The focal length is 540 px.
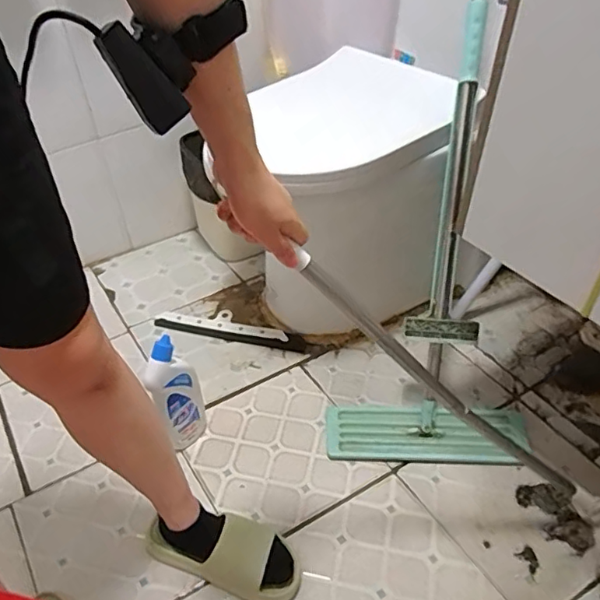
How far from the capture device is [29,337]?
480 mm

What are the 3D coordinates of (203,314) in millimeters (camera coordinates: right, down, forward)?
(-220, 35, 1201)

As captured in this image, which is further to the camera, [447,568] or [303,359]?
[303,359]

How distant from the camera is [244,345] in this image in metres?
1.128

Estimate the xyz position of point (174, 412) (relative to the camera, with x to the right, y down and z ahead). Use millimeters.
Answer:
(-209, 188, 865)

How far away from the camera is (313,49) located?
1172mm

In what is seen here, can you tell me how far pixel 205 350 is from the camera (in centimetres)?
111.5

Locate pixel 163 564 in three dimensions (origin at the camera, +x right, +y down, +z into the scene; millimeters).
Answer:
(-208, 403, 764)

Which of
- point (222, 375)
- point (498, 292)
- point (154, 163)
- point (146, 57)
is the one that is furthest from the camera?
point (154, 163)

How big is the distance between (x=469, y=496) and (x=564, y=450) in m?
0.197

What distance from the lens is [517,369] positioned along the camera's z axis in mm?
1071

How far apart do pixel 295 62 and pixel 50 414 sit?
87.6 centimetres

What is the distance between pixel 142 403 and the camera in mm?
636

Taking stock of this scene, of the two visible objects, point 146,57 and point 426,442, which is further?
point 426,442

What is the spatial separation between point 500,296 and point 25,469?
3.439ft

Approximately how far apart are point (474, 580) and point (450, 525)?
8.6 cm

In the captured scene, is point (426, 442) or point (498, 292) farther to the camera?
point (498, 292)

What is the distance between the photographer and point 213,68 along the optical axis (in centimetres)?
40.0

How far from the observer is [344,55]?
1150 mm

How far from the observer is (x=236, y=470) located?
0.890 meters

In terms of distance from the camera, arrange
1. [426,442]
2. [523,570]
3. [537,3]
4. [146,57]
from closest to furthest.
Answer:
[146,57]
[537,3]
[523,570]
[426,442]

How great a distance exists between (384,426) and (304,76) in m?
0.747

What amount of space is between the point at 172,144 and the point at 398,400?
2.919 ft
